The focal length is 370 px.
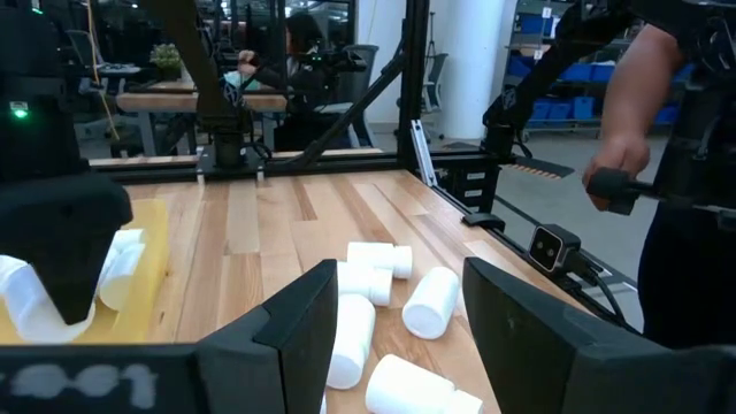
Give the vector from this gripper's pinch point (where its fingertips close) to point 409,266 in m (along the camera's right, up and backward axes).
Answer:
(0.032, -0.041, -0.297)

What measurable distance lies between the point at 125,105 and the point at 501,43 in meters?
3.17

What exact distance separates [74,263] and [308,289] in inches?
8.84

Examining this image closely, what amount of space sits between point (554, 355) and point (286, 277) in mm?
380

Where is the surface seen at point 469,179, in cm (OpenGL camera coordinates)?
(22.8, 7.1, -85.9)

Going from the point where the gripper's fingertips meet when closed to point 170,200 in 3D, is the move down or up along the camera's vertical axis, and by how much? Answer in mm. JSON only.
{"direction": "up", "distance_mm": 35}

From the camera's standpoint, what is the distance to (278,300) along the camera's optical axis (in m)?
0.08

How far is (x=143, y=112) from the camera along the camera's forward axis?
6.342 ft

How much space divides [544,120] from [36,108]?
13.999 feet

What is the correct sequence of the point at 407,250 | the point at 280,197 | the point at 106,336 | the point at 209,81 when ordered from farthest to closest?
the point at 280,197 > the point at 209,81 > the point at 407,250 > the point at 106,336

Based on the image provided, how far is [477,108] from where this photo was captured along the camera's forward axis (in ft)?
11.74

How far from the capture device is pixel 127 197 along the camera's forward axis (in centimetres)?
21.0

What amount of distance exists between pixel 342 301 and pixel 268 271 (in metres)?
0.14

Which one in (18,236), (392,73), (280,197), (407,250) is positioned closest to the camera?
(18,236)

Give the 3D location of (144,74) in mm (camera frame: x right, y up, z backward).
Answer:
(-1964, 1183, -3195)

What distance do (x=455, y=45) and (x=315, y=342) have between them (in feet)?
12.51

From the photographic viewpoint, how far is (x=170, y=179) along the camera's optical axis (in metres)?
0.69

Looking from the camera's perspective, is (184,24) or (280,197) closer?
(184,24)

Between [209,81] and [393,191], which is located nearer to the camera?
[209,81]

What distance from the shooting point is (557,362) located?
6.2 cm

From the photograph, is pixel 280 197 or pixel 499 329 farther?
pixel 280 197

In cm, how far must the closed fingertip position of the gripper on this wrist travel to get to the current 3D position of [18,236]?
19.5

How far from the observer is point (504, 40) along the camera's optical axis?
3.52 m

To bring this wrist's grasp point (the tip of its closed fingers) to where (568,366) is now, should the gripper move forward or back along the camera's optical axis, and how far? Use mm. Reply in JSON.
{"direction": "back", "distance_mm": 51}

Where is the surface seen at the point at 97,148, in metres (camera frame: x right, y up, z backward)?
(-2.468, 0.557, -3.321)

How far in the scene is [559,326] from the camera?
0.214 feet

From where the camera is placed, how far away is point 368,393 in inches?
9.89
